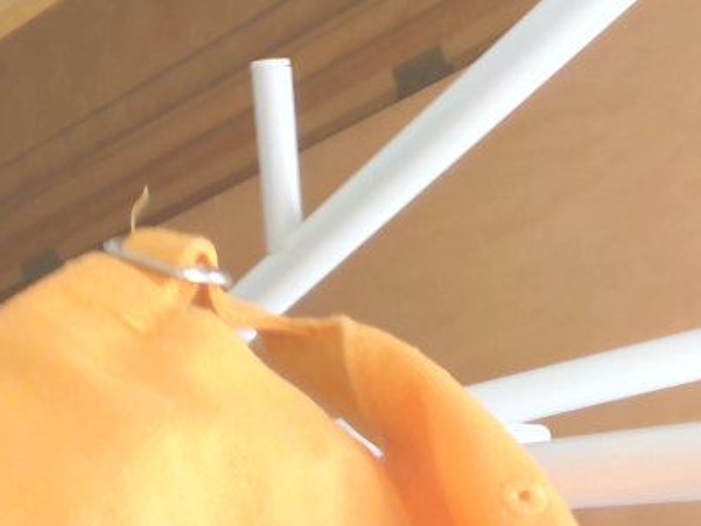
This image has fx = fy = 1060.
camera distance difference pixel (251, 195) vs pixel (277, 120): 1.23 m
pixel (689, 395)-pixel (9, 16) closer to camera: pixel (9, 16)
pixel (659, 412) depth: 1.42 m
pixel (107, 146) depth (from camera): 1.65 m
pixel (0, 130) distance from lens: 1.71 m
